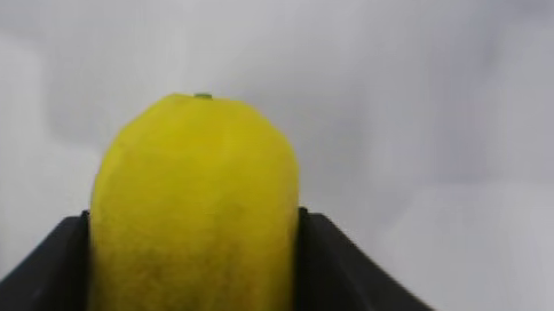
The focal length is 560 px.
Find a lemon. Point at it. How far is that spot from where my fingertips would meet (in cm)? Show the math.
Where the fingertips would meet: at (190, 252), depth ≈ 12.1 cm
Lemon: at (195, 209), depth ≈ 9.7 cm
Ahead = object depth - fingertip depth = 9.7 - 12.1 = -2.4 cm
Right of the fingertips ≈ 0.1 cm
Down from the fingertips ≈ -1.2 cm
Distance = sqrt(ahead^2 + right^2 + down^2) = sqrt((-2.4)^2 + 0.1^2 + (-1.2)^2) = 2.7 cm
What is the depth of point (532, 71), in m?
0.152
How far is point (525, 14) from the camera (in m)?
0.152
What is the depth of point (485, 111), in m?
0.153
